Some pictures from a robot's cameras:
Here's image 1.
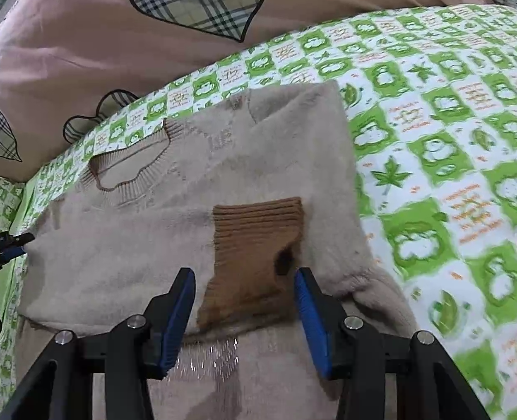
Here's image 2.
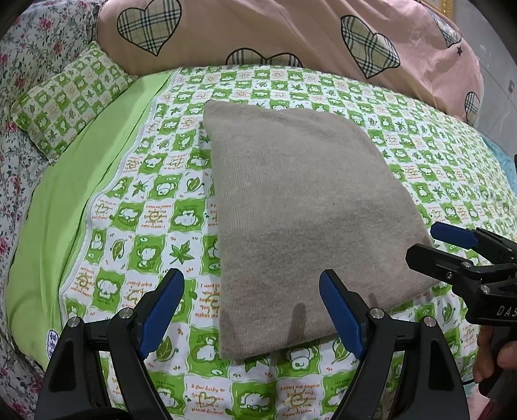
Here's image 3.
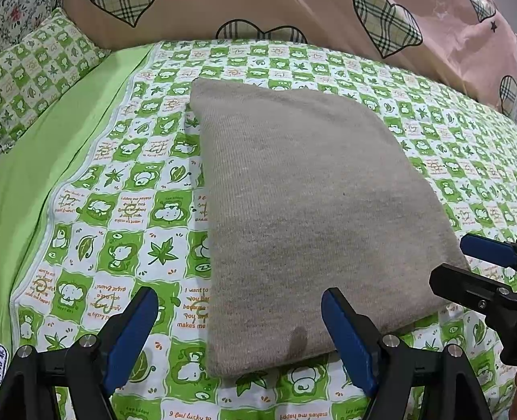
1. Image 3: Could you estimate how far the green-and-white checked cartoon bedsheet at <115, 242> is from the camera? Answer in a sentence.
I'd estimate 7.8 inches.
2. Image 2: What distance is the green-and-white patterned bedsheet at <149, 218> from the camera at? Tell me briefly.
8.6 inches.
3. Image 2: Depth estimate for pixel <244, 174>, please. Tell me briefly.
Somewhere near 7.1 inches.
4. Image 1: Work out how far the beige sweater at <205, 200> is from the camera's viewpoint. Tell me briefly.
8.2 inches.
